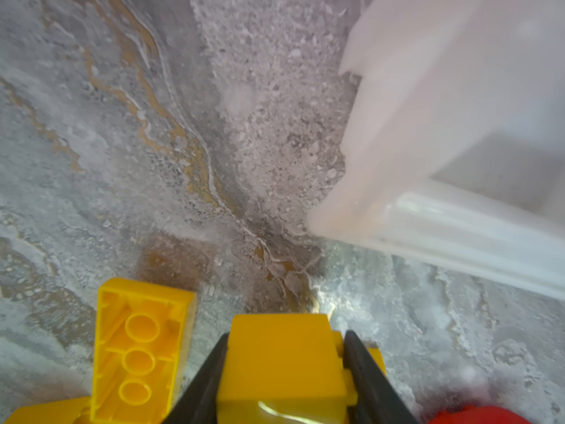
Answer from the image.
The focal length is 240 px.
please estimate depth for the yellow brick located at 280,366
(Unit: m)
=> 0.076 m
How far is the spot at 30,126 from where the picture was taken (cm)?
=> 9.4 cm
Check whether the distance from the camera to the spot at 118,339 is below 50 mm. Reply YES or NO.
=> NO
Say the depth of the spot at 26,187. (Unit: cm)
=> 10.0 cm
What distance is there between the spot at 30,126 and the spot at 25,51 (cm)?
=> 2.4 cm
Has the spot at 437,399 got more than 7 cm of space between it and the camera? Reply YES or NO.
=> YES
